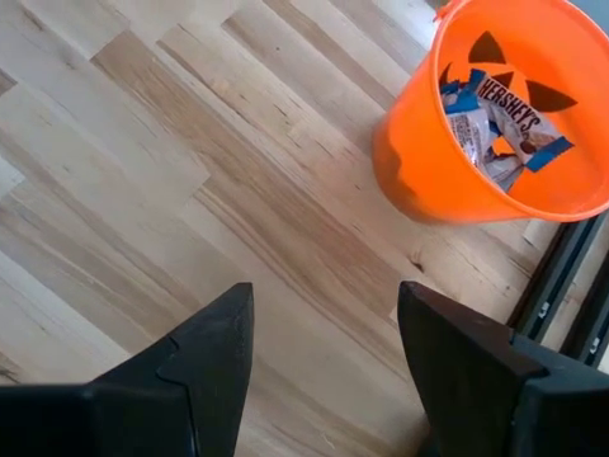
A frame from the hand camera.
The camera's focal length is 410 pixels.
From this vantage point, how far off is the spot at (451, 111), in m? Format: JSON
Answer:
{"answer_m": 0.293}
distance from camera to the spot at (581, 79), in m? Format: JSON
Answer:
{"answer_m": 0.284}
Which of the spot at (467, 193) and the spot at (344, 288) is at the greater distance from the camera? Format: JSON
Answer:
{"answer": "spot at (344, 288)"}
Does the gap between the lens and the spot at (275, 343) exceed 0.15 meters? Format: JSON
Answer:
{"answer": true}
Determine whether the spot at (596, 216) is positioned farther from the camera than the spot at (161, 97). Format: JSON
Answer:
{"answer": true}
The spot at (451, 111) to the spot at (344, 288), how far, in m? Format: JSON
Answer:
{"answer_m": 0.149}
how far the spot at (467, 193) from the spot at (581, 79)
[m] Format: JSON
Answer:
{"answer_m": 0.129}
